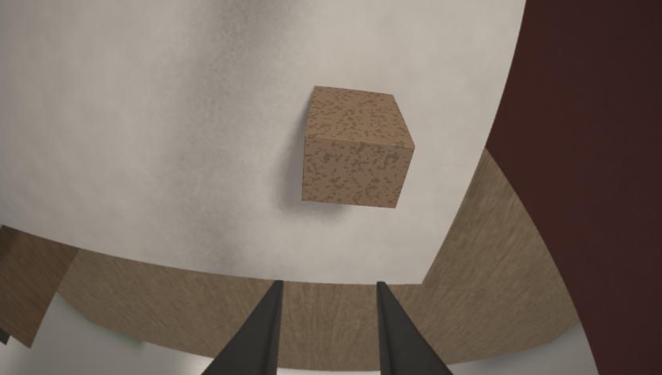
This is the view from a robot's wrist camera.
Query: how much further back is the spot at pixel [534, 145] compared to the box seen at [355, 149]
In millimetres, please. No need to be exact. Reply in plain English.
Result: Just about 425 mm.
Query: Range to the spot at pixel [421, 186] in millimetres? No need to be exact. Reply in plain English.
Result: Roughly 326 mm.
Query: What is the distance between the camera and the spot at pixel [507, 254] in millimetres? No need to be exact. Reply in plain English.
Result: Depth: 1820 mm.
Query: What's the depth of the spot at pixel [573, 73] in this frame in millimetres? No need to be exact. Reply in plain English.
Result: 441 mm from the camera.
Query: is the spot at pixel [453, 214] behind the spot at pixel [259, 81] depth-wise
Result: yes
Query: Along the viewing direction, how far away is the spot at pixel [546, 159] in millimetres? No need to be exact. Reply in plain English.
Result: That's 563 mm.
